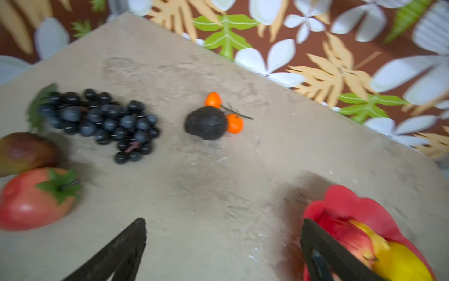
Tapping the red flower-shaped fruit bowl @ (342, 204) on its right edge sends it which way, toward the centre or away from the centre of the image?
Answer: toward the centre
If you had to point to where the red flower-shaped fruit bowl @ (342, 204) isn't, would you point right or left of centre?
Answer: left
